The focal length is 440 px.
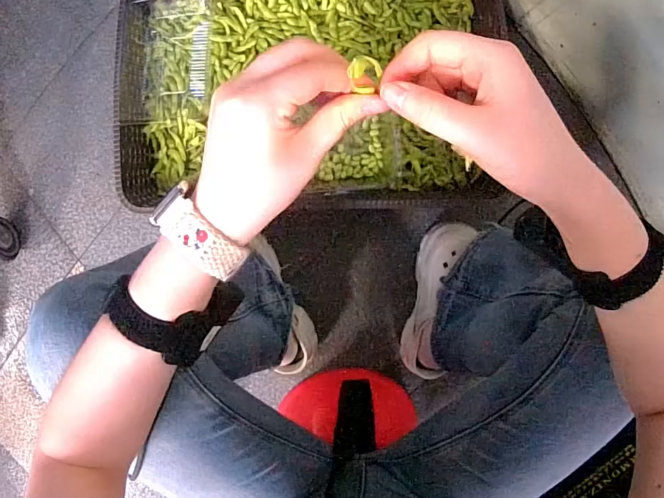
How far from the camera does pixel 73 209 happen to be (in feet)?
2.393

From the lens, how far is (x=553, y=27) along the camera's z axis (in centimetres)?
60.3

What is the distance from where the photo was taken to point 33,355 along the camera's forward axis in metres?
0.266

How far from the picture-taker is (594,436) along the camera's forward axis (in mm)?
328

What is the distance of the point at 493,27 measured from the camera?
2.152 feet

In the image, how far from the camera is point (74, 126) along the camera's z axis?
0.709 meters

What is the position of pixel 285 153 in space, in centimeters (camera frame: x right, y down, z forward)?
(-2.2, -4.5, 20.0)

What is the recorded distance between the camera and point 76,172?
71.7 cm

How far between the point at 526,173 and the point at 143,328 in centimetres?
22.0

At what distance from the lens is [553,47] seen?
0.649m

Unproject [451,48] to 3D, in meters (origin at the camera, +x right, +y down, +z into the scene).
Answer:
(0.060, -0.097, 0.192)

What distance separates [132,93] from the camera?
24.44 inches

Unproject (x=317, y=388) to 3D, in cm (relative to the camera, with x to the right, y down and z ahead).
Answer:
(-2.4, 25.6, 76.9)

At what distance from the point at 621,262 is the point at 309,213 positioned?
0.526 m

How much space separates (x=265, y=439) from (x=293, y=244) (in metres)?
0.369
